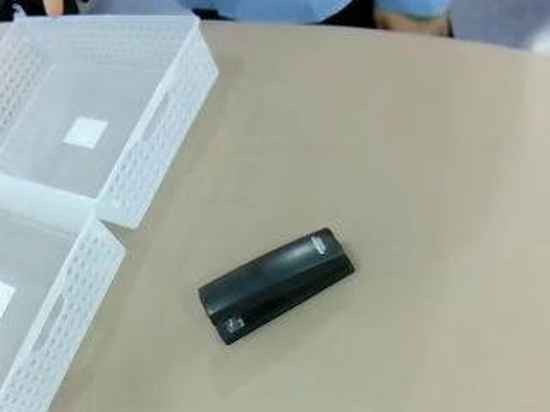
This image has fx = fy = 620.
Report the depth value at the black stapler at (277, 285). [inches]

18.1 inches

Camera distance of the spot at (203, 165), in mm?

588 millimetres

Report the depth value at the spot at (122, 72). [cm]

69.5 centimetres

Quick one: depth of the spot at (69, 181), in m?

0.646 metres

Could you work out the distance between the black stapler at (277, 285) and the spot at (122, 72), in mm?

363 millimetres

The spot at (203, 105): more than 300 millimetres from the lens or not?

yes

